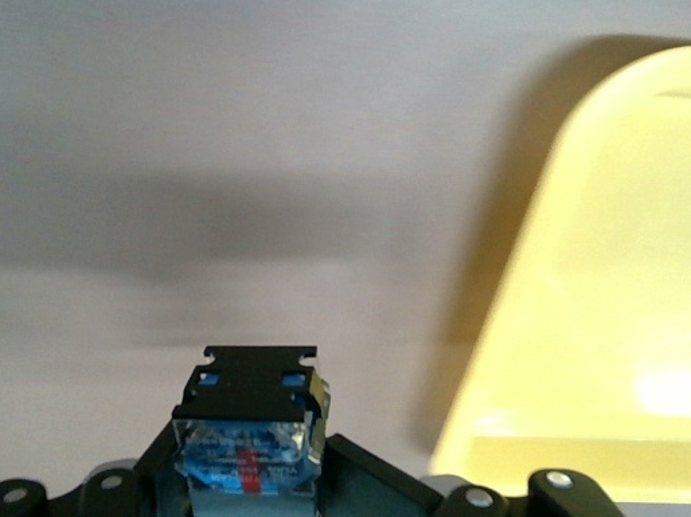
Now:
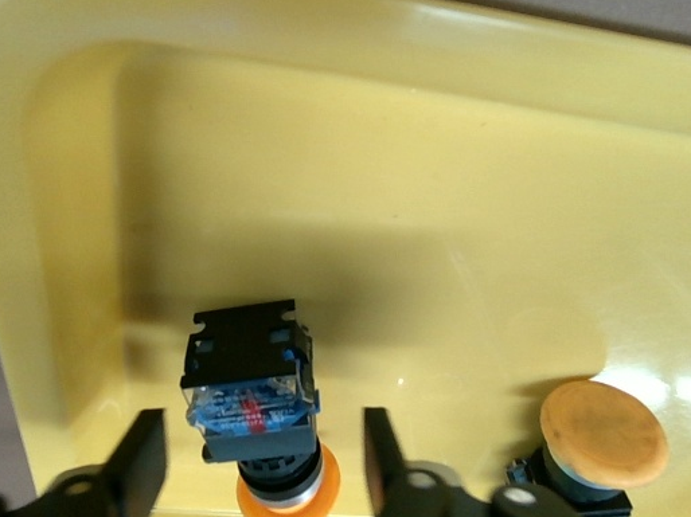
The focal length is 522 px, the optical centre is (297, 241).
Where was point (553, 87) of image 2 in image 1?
out of view
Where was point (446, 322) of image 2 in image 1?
out of view
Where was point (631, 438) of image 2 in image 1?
out of view
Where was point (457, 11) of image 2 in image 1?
out of view
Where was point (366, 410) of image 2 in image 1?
on the gripper
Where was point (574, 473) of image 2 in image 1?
out of view
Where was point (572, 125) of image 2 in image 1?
out of view
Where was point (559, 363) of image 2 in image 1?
out of view
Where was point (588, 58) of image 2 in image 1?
out of view
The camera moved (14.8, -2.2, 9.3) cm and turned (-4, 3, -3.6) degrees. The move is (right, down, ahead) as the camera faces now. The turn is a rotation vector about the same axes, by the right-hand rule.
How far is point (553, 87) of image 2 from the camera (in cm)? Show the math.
Same point in image 1: out of view, so can't triangulate
Depth ≈ 10.0 cm
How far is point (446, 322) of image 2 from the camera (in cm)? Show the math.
Same point in image 1: out of view, so can't triangulate
Depth ≈ 16.9 cm
